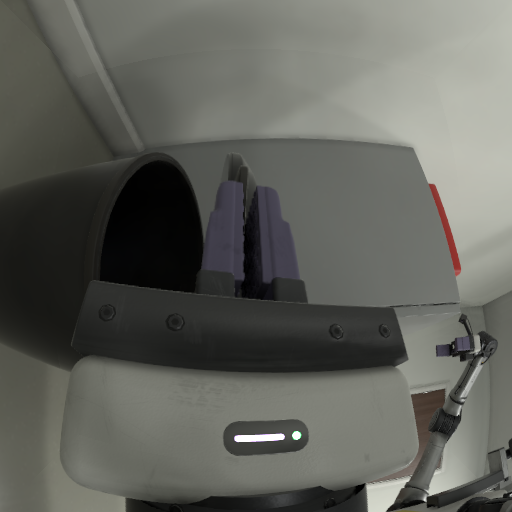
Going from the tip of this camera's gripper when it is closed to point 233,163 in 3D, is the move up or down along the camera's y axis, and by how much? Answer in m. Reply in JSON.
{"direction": "up", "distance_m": 0.046}

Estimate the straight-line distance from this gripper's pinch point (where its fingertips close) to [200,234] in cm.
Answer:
24.9

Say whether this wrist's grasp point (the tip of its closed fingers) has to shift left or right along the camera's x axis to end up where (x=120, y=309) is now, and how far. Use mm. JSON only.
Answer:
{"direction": "left", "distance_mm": 27}

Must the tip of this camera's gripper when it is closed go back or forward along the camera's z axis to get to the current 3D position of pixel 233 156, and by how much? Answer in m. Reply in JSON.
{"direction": "forward", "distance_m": 0.066}

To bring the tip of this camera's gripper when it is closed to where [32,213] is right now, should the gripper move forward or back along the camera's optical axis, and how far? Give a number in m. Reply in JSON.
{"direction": "forward", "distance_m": 0.034}

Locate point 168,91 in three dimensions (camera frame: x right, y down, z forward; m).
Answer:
(-0.188, -0.353, 0.468)

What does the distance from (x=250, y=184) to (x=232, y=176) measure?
0.054 feet

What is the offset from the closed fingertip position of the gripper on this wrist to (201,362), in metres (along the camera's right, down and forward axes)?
(-0.006, 0.045, -0.073)

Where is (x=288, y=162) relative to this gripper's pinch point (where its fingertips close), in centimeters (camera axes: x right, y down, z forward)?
(7.8, -18.3, 41.7)

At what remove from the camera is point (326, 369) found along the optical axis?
0.206 ft

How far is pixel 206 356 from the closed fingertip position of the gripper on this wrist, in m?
0.085

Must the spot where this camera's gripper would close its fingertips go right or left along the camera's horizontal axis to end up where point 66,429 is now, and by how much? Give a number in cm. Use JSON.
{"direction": "left", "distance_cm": 3.4}

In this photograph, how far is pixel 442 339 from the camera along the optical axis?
6.324 ft

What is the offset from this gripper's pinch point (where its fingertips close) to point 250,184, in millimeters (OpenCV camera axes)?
(3, -29, 52)

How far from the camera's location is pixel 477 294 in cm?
164.7

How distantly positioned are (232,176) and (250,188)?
0.016 m

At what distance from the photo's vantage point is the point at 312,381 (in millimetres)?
59

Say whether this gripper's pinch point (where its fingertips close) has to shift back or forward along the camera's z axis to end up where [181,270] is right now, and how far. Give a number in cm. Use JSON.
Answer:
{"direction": "forward", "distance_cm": 25.4}

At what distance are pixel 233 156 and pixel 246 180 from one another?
0.069 meters

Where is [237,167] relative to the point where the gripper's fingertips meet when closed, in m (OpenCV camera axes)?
(-0.006, -0.042, 0.050)
